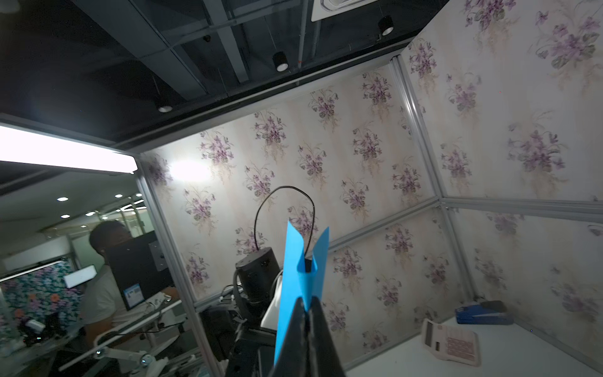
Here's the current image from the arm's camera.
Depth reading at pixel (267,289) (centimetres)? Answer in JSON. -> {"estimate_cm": 30.2}
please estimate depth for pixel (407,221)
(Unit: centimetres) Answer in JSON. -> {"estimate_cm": 86.8}
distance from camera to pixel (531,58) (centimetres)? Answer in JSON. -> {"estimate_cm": 47.2}
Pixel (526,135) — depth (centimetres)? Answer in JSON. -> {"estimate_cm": 52.8}
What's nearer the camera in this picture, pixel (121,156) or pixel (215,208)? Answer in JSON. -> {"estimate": "pixel (121,156)"}
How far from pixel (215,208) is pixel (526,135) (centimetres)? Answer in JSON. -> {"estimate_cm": 94.3}
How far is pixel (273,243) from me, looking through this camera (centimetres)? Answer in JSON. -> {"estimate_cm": 81.3}
